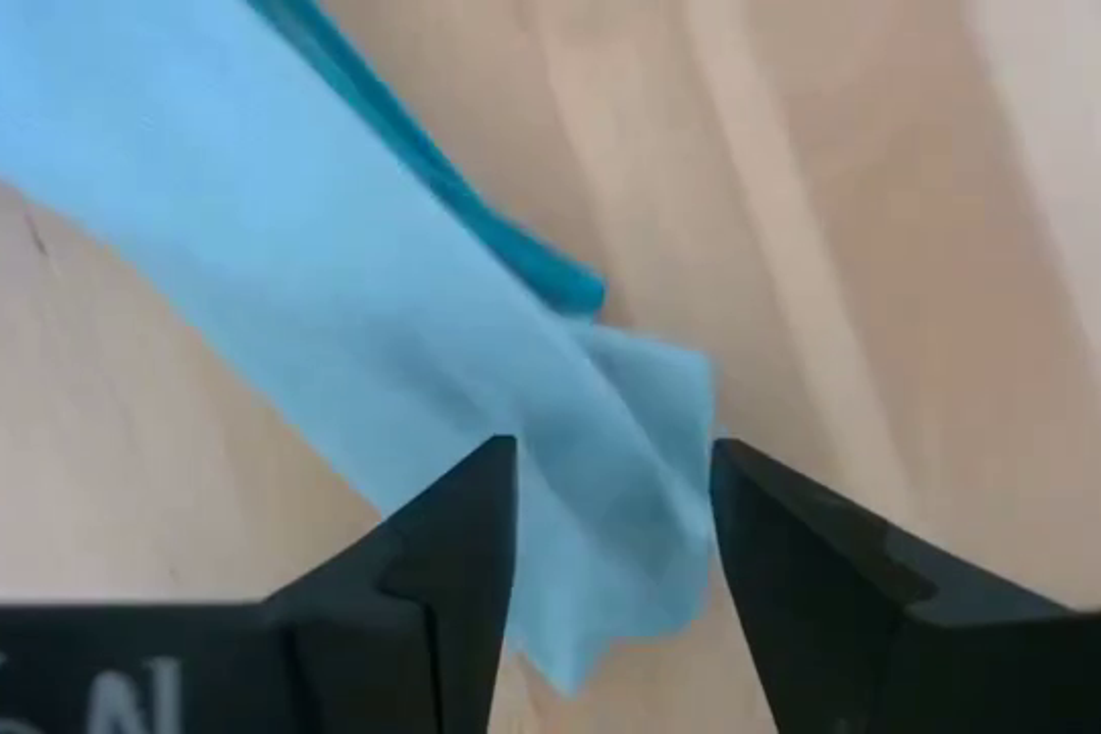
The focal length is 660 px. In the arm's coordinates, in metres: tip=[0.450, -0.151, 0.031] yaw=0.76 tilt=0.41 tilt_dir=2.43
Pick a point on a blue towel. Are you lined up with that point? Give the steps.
Blue towel: pixel (141, 109)
Where the gripper would land: (617, 466)
Offset right in the image ≈ -0.094 m
Offset up in the image ≈ 0.070 m
Image right, in the arm's axes = (cos(yaw), sin(yaw)) = (cos(0.76), sin(0.76)) = (0.725, 0.689)
Image up, in the arm's axes = (-sin(yaw), cos(yaw)) = (-0.689, 0.725)
Move = offset right × image right + offset up × image up = -0.094 × (0.725, 0.689) + 0.070 × (-0.689, 0.725) = (-0.116, -0.014) m
New position = tip + move = (0.450, -0.151) + (-0.116, -0.014) = (0.334, -0.165) m
Length of the move = √((-0.116)² + (-0.014)²) = 0.117 m
Lined up (within 0.02 m)? 0.117 ≥ 0.02, so no
